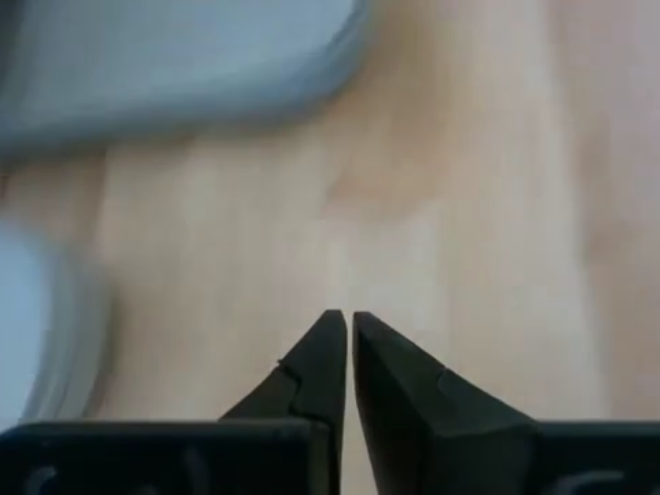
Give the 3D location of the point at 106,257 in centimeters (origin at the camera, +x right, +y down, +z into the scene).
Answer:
(-8.8, 0.4, 16.9)

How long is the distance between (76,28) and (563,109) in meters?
0.215

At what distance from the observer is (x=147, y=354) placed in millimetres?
159

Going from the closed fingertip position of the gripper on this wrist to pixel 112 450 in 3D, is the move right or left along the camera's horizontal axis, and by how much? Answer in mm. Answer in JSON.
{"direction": "left", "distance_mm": 21}

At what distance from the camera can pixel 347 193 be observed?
0.174m

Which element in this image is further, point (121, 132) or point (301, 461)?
point (121, 132)

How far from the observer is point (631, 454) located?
0.117ft

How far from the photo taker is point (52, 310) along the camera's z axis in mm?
148

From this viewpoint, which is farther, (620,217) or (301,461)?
(620,217)

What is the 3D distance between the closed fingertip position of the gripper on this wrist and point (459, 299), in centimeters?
6.7

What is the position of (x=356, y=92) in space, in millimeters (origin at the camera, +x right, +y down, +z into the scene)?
(11, -64, 185)

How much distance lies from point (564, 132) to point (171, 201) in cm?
15.7

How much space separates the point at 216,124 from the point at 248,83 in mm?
25

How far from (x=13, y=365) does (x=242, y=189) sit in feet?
0.330

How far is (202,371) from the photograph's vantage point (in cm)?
15.7

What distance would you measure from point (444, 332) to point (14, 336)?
0.148 meters

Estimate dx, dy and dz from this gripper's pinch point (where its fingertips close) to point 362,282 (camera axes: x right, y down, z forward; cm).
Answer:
(0.7, -0.7, 5.4)

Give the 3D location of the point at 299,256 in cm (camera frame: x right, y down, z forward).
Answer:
(-1.2, 0.3, 16.7)

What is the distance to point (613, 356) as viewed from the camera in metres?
0.155

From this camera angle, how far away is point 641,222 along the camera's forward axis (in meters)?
0.167

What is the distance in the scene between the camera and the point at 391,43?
191mm

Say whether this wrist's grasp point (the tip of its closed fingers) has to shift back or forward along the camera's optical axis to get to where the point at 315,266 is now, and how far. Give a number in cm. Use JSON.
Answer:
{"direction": "forward", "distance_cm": 5.7}

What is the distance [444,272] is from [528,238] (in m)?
0.034

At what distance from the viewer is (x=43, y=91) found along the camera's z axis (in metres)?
0.189
